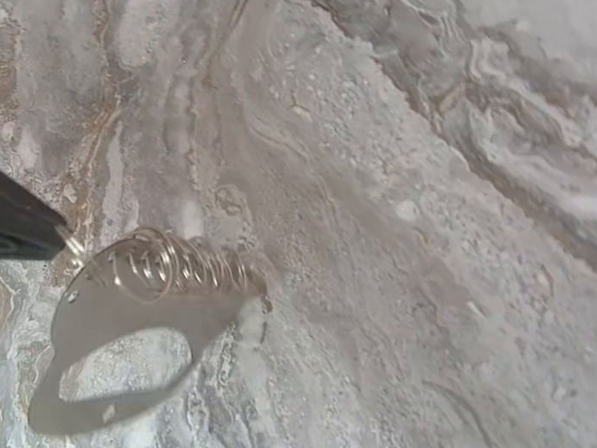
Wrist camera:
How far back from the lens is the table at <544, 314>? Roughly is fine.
~289 millimetres
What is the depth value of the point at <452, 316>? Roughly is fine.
~295 millimetres
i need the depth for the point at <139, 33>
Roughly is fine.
~412 millimetres
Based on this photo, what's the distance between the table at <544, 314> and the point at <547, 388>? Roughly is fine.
~29 millimetres
